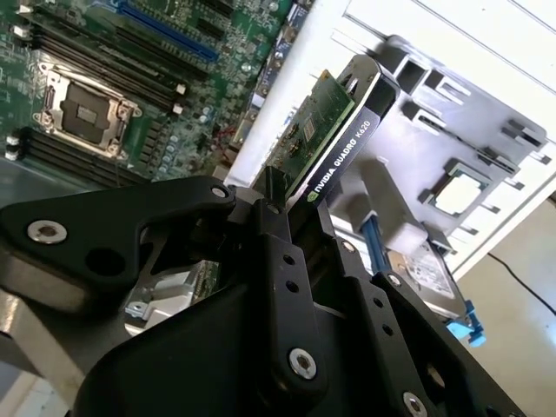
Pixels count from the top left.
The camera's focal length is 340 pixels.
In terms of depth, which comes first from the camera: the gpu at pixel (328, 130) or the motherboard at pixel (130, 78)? gpu
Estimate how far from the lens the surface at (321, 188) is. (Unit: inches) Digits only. 5
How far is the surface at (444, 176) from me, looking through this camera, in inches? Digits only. 16
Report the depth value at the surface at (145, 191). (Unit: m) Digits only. 0.09
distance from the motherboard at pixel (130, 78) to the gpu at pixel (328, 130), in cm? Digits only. 29
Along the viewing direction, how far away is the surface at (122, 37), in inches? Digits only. 13
